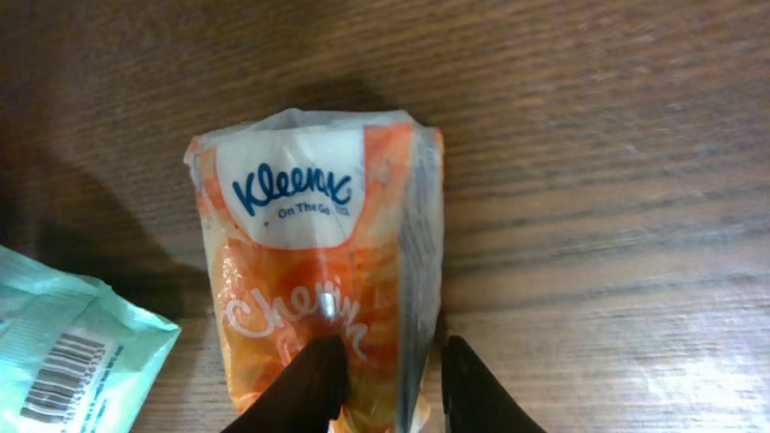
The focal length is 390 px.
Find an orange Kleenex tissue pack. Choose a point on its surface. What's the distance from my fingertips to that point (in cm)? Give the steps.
Where the fingertips would meet: pixel (380, 358), depth ≈ 9.5 cm
Orange Kleenex tissue pack: pixel (317, 181), depth ≈ 7.9 cm
Ahead = object depth - fingertip depth = 7.9 - 9.5 = -1.6 cm
Right of the fingertips ≈ -1.3 cm
Down from the fingertips ≈ -4.2 cm
Distance = √(ahead² + right² + down²) = √((-1.6)² + (-1.3)² + (-4.2)²) = 4.7 cm
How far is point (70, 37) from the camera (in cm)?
12.1
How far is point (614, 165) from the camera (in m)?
0.089
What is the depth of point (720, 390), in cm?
9.1
